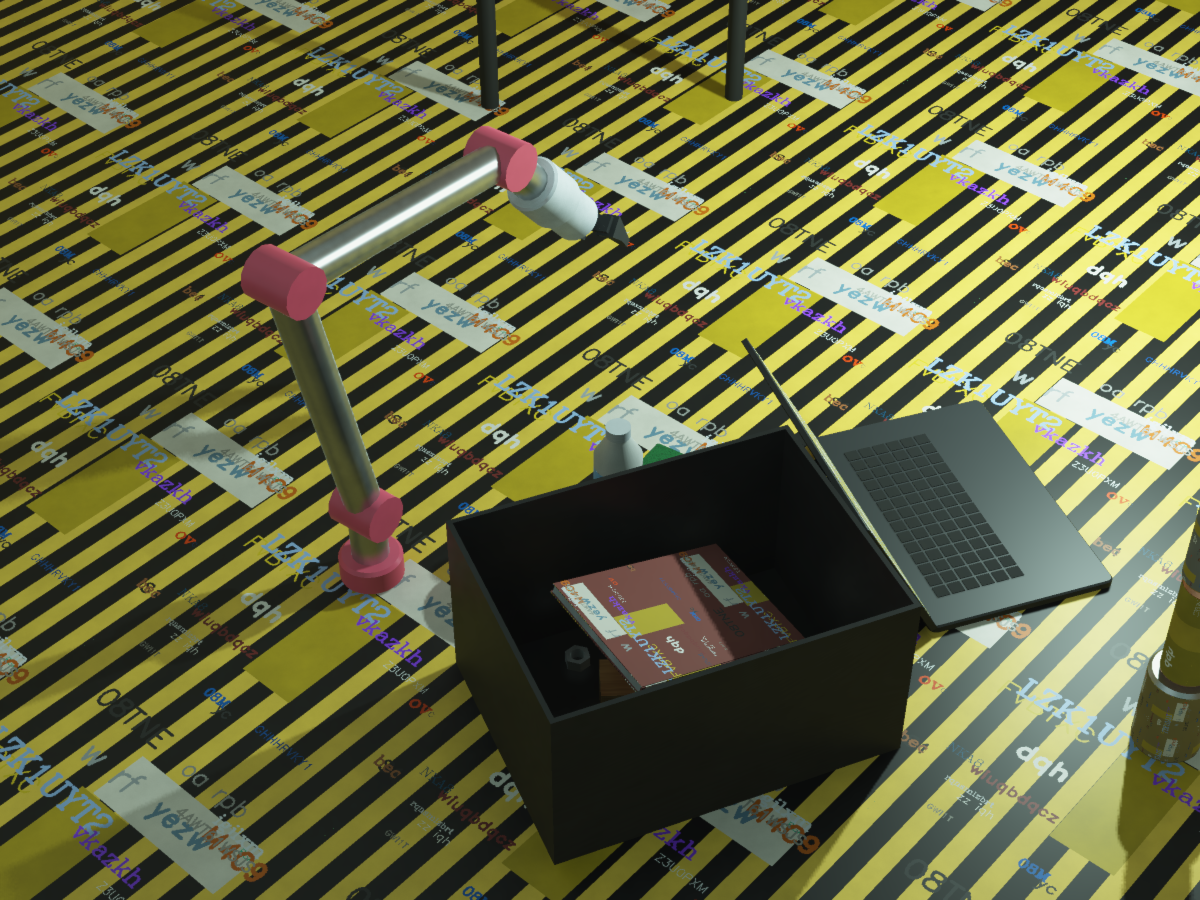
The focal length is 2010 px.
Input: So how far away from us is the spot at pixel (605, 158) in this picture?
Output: 3.0 m.
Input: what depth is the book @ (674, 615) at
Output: 2.1 m.
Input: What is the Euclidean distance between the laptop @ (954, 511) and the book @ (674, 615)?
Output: 0.5 m.
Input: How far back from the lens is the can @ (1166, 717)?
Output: 2.1 m.
